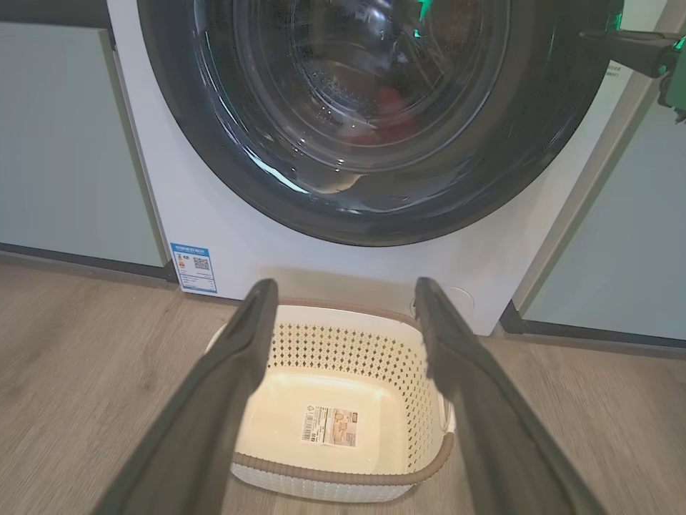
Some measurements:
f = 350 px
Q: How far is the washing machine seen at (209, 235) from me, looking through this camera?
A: about 58.9cm
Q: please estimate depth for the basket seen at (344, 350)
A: about 57.5cm
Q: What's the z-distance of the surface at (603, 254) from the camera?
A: about 51.8cm
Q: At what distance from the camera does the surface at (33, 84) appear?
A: about 45.3cm
